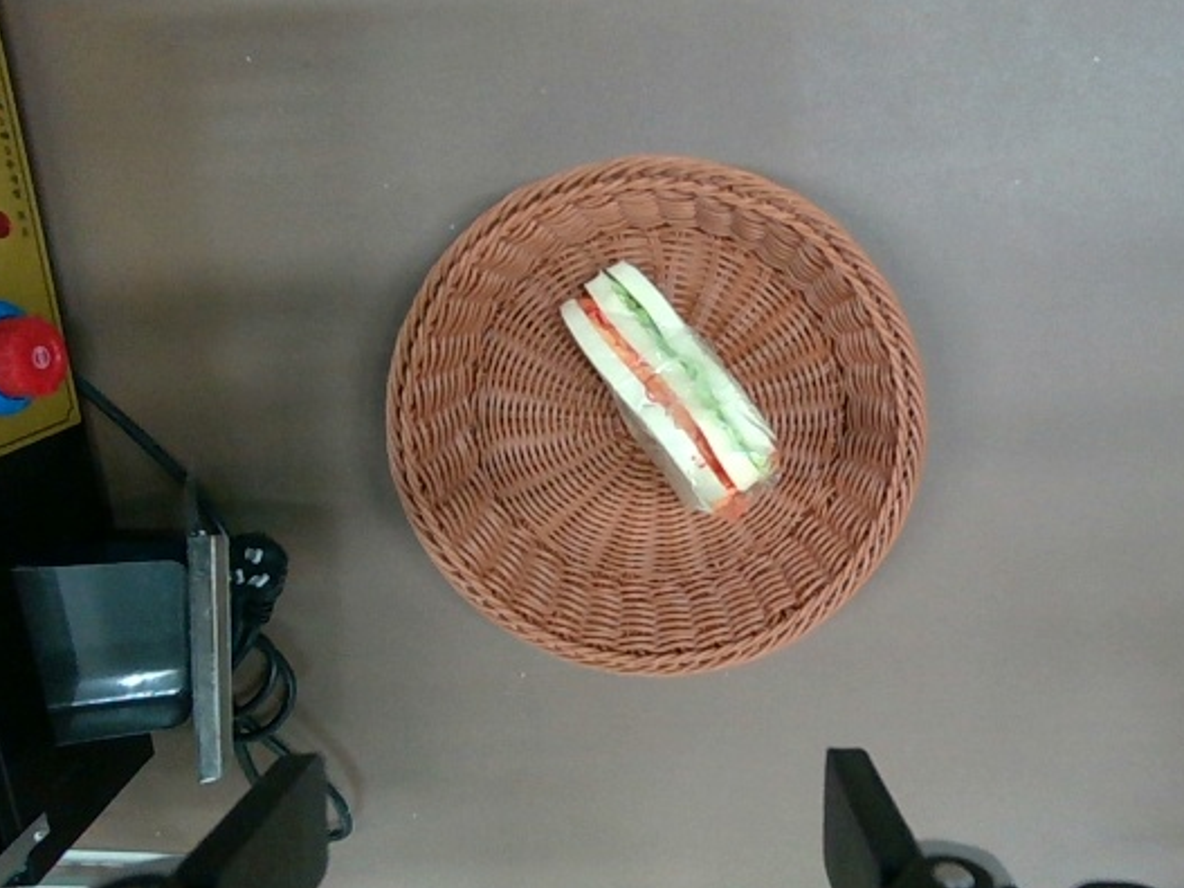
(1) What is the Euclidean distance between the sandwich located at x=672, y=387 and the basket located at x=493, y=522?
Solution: 0.166 metres
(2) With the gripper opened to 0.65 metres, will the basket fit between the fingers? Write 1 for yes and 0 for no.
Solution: 1
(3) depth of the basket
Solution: 0.521 metres
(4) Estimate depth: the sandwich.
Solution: 0.423 metres
